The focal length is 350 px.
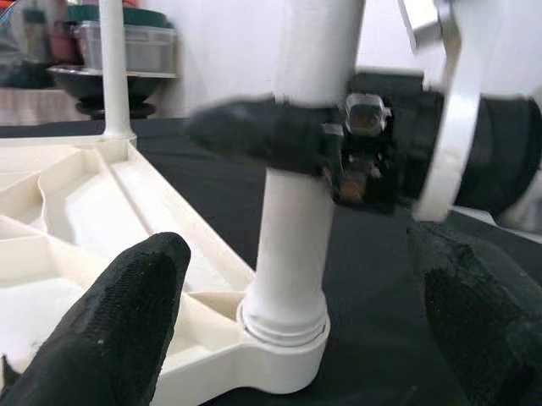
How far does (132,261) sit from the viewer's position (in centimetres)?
7.6

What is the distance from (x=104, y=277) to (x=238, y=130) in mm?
87

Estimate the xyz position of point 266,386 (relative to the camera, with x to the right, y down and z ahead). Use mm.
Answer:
(-5, 106, 192)

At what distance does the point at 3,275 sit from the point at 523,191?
0.32 meters

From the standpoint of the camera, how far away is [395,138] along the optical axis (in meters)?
0.13

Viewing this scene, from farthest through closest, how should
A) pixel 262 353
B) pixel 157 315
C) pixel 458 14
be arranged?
1. pixel 262 353
2. pixel 458 14
3. pixel 157 315

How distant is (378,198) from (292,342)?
9.7 centimetres

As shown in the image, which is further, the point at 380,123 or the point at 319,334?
the point at 319,334

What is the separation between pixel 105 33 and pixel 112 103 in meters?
0.11

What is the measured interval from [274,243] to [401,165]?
78mm

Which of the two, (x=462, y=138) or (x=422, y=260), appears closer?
(x=422, y=260)

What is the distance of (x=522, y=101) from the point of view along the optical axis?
133mm

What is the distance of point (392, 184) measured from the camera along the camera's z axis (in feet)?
0.46

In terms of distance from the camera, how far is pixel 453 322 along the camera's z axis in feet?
0.25

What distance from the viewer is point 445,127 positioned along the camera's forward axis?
125 mm

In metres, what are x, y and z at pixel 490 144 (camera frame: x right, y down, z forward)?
(0.082, -0.021, 0.130)

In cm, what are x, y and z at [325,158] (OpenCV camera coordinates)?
(2.1, -1.7, 14.3)

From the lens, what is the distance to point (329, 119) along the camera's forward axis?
0.14m

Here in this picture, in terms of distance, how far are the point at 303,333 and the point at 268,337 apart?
1.9 centimetres

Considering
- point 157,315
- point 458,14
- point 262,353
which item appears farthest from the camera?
point 262,353

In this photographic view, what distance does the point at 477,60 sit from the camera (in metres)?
0.12

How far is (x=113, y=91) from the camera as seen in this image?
0.56 meters
